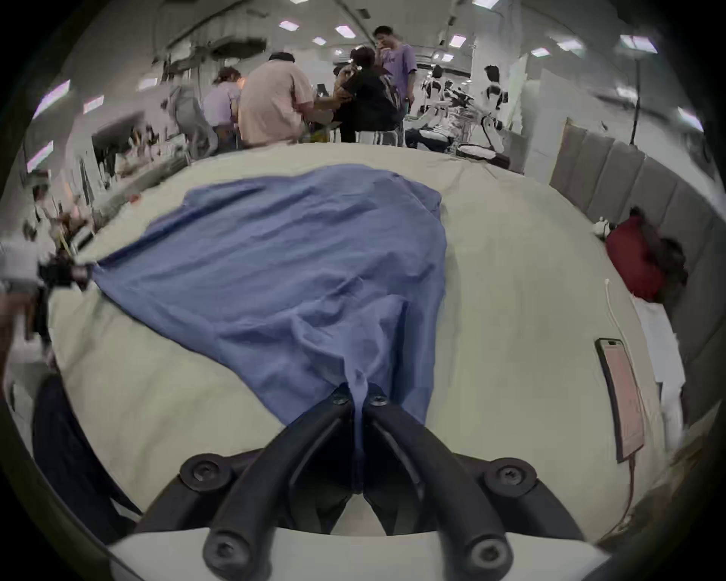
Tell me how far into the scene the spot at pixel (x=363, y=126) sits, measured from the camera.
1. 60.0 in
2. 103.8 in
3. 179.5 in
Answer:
1
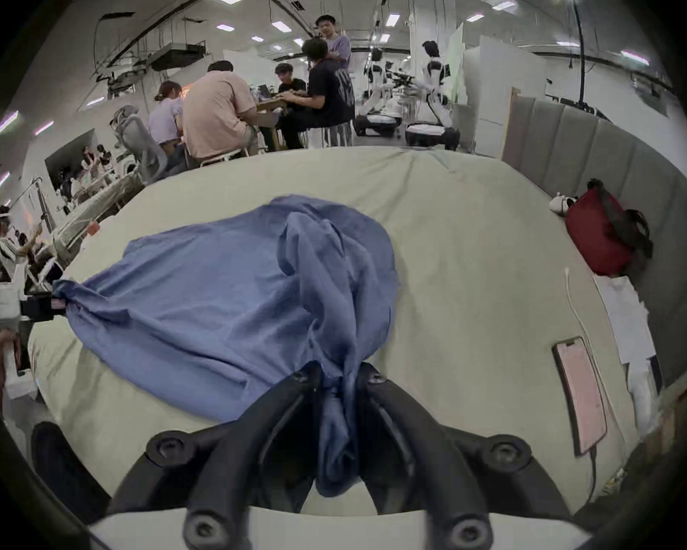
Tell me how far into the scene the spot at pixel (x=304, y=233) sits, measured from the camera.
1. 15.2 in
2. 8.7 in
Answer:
2
